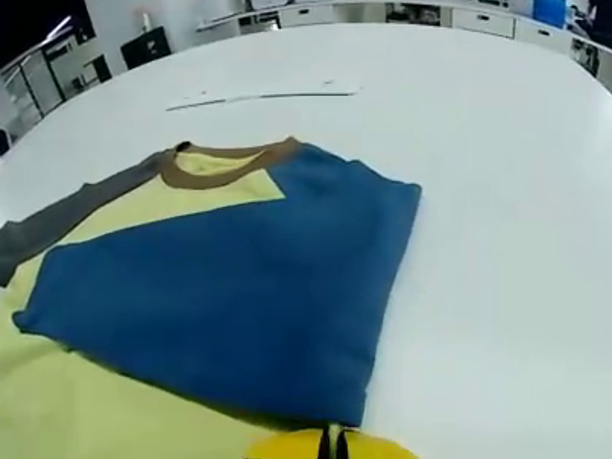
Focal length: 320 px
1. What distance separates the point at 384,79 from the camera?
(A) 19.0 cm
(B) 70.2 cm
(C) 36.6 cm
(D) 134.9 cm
(C) 36.6 cm
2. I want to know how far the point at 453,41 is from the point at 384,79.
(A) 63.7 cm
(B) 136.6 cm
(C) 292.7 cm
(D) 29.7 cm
(D) 29.7 cm
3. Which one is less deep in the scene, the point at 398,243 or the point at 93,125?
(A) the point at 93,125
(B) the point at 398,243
(B) the point at 398,243
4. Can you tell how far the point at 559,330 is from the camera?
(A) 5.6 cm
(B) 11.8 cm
(B) 11.8 cm
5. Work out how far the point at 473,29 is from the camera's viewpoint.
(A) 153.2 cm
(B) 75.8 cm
(A) 153.2 cm
